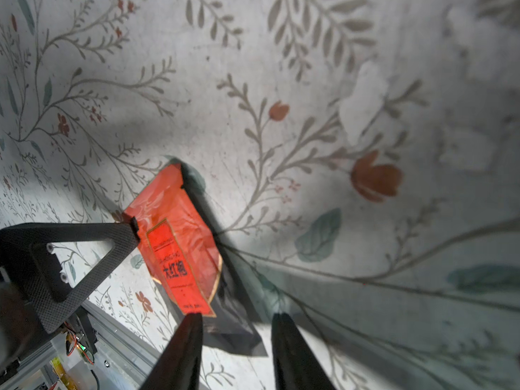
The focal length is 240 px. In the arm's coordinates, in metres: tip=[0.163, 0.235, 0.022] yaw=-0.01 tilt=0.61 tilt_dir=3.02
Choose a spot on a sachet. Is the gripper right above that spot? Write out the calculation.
Sachet: at (178, 247)
Spot straight below the gripper: (260, 298)
Offset right in the picture ≈ -0.039 m
Offset up in the picture ≈ 0.016 m
Picture right, in the arm's axes = (cos(yaw), sin(yaw)) = (cos(-0.01), sin(-0.01)) = (1.000, -0.010)
Picture up, in the arm's axes = (-sin(yaw), cos(yaw)) = (0.010, 1.000)
Move = offset right × picture right + offset up × picture up = -0.039 × (1.000, -0.010) + 0.016 × (0.010, 1.000) = (-0.039, 0.016) m
Target = tip + move = (0.163, 0.235) + (-0.039, 0.016) = (0.124, 0.251) m
Length of the move = √((-0.039)² + 0.016²) = 0.042 m
Lined up (within 0.02 m)? 0.042 ≥ 0.02, so no
